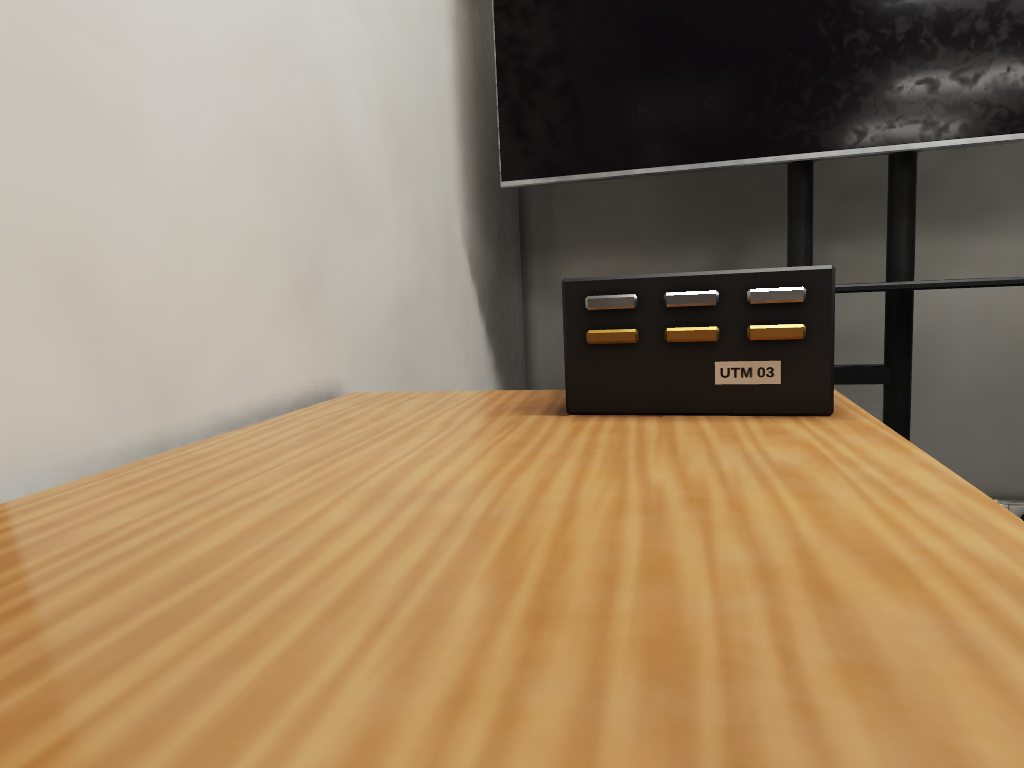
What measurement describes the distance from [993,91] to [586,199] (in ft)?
3.534

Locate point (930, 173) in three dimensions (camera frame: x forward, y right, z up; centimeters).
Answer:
(189.7, 112.9, 56.8)

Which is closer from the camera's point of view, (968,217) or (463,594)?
(463,594)

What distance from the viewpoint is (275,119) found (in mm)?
1011

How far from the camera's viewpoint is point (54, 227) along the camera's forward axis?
675 mm

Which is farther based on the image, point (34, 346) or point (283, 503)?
point (34, 346)

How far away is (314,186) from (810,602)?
0.990m

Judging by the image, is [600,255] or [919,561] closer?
[919,561]

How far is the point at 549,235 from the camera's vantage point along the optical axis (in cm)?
221.2

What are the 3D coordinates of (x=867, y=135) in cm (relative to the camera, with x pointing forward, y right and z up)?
(139.9, 70.7, 49.4)

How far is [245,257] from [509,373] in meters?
1.232

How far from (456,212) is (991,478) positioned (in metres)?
1.635

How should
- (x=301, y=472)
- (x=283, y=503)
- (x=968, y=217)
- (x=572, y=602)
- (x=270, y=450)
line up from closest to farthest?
(x=572, y=602) < (x=283, y=503) < (x=301, y=472) < (x=270, y=450) < (x=968, y=217)

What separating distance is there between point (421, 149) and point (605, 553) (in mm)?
1281

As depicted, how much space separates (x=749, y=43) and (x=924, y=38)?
32.0cm

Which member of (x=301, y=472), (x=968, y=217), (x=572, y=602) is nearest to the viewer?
(x=572, y=602)

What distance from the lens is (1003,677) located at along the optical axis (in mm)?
260

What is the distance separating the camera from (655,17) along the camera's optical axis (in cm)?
148.1

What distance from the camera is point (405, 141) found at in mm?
1429

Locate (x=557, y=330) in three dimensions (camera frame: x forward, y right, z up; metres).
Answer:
(2.245, 0.145, 0.171)

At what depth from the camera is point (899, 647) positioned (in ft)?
0.933

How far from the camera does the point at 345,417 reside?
915 mm

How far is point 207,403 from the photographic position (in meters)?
0.873
